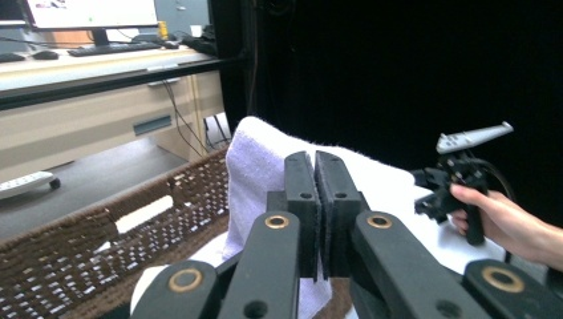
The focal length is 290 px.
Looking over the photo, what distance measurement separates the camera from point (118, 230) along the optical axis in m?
0.36

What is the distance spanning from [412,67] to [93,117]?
1.45 m

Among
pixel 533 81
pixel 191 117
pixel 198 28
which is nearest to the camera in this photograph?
pixel 533 81

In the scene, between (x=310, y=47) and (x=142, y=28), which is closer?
(x=310, y=47)

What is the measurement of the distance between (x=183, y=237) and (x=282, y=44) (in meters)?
1.42

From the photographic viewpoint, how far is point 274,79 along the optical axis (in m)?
1.69

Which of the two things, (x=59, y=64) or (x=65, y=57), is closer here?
(x=59, y=64)

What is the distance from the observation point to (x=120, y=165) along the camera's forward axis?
1.94m

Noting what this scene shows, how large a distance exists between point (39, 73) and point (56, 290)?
1185 millimetres

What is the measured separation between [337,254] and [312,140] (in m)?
1.65

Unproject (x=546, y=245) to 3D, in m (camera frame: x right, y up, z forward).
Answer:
(0.310, -0.100, 0.336)

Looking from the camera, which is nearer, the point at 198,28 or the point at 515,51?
the point at 515,51

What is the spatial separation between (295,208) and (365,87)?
54.47 inches

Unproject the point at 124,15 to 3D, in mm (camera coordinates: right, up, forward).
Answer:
(-900, 823, 1630)

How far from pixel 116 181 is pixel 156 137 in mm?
525

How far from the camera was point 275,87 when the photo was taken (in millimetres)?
1709

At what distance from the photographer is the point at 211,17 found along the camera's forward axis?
1439 millimetres

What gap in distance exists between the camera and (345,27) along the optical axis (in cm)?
133.3

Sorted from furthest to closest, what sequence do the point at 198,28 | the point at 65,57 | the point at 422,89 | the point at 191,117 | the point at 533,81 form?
the point at 198,28 → the point at 191,117 → the point at 65,57 → the point at 422,89 → the point at 533,81

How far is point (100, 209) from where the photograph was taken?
33.6 cm

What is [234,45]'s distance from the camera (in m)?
1.54

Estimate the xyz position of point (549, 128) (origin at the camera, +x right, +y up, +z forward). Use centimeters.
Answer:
(87.1, 10.2, 93.3)

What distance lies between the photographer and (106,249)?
351 mm
